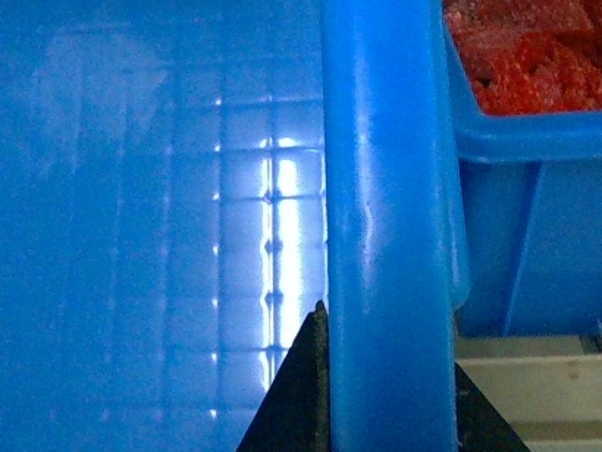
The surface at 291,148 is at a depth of 9.7 in.
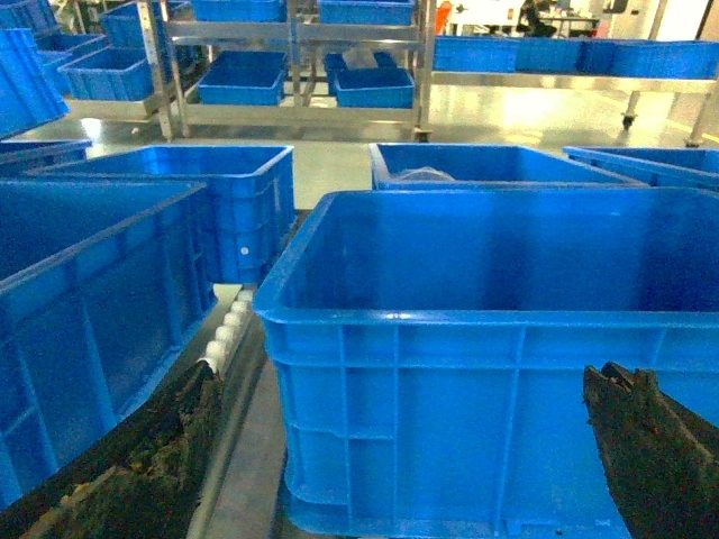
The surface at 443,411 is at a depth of 10.1 in.
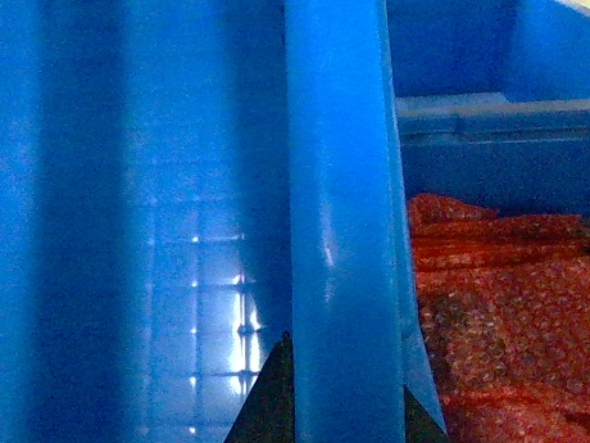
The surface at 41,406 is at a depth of 8.6 in.
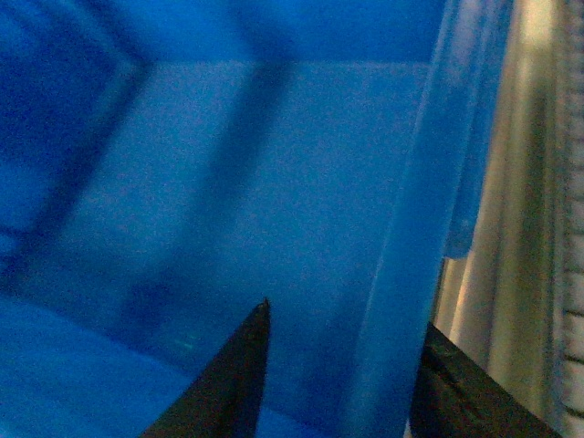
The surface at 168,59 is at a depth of 14.9 in.
